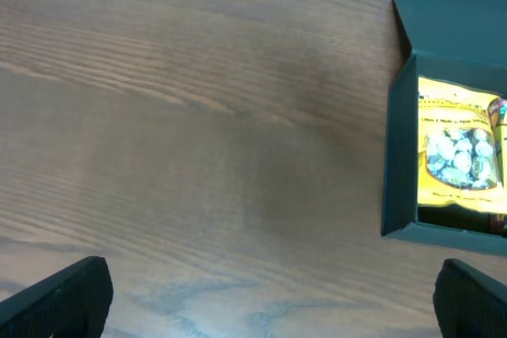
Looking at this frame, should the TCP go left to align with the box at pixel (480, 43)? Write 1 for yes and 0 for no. 0
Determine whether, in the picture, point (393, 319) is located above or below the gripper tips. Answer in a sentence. In the picture, point (393, 319) is below the gripper tips.
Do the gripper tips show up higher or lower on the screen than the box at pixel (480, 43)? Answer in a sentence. In the image, the gripper tips appear lower than the box at pixel (480, 43).
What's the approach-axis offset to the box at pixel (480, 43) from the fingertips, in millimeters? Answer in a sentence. The along-axis distance from the fingertips to the box at pixel (480, 43) works out to 345 mm.
